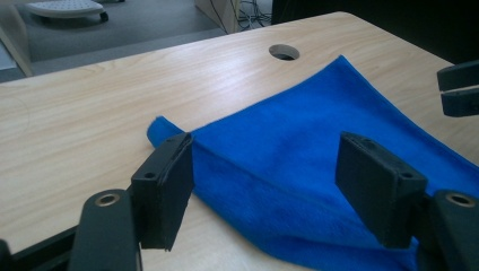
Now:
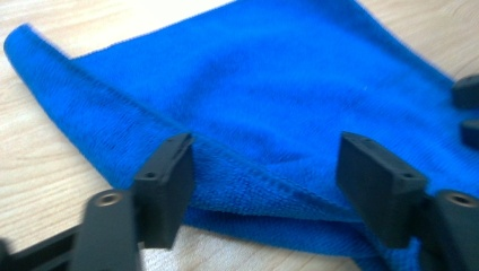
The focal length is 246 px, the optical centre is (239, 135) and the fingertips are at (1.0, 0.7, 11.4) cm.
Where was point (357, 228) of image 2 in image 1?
[397, 259]
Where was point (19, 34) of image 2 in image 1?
[156, 122]
